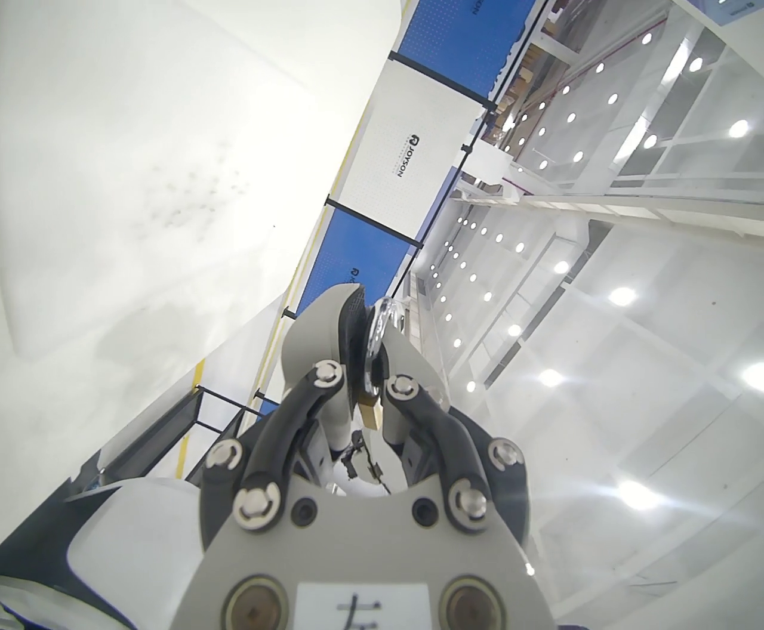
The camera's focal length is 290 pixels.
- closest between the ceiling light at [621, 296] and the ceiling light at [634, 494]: ceiling light at [634, 494]
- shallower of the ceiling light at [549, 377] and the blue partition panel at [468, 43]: blue partition panel
